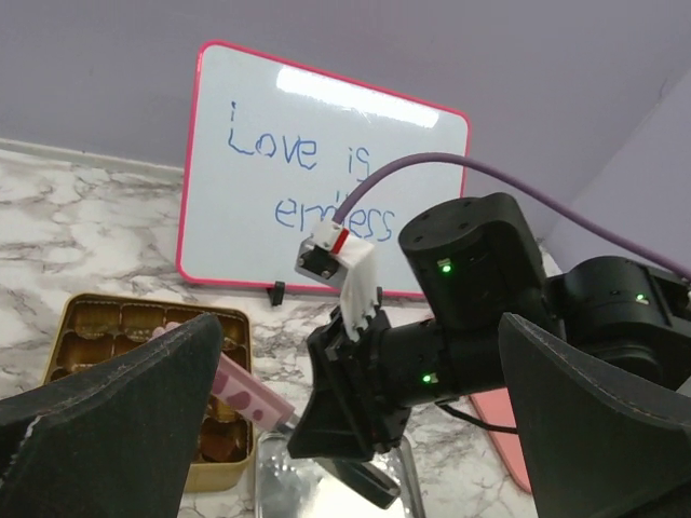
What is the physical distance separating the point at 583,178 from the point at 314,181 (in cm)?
69.1

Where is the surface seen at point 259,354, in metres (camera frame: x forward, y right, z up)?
(0.582, -0.104, -0.117)

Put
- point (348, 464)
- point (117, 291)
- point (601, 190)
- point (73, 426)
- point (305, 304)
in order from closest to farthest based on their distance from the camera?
point (73, 426) < point (348, 464) < point (117, 291) < point (305, 304) < point (601, 190)

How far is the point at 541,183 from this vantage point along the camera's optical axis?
999 millimetres

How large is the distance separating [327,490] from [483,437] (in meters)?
0.241

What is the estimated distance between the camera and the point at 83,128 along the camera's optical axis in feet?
2.317

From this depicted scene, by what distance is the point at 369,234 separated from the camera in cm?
69.2

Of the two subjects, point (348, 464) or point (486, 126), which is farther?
point (486, 126)

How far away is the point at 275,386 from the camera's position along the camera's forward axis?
1.824 feet

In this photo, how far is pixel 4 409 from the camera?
0.260ft

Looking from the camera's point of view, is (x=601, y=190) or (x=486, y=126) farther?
(x=601, y=190)

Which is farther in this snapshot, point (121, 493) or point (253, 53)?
point (253, 53)

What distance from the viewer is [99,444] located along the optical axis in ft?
0.283

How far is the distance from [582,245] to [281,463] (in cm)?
86.1

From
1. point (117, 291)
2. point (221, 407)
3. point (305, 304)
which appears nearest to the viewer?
point (221, 407)

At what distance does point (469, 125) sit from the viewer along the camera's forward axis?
74.4 cm

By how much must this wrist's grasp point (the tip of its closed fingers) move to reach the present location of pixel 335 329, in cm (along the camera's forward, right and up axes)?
(17.2, -1.1, -2.8)

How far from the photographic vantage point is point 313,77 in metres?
0.635

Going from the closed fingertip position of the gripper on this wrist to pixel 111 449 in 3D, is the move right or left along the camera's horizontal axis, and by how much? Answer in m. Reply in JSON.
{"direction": "left", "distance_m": 0.048}

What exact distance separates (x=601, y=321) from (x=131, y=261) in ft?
1.804

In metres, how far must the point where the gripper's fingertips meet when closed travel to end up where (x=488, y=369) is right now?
0.164

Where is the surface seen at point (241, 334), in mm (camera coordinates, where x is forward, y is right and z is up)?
(546, -118, -86)

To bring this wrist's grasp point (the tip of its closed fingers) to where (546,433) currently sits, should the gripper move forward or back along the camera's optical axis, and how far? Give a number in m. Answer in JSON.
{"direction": "back", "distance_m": 0.045}

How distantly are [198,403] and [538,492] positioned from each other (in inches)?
3.62

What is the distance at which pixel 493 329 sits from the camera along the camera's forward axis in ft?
0.917

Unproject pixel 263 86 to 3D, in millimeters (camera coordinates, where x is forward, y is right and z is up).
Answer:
(611, -103, 221)

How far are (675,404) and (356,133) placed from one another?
630 millimetres
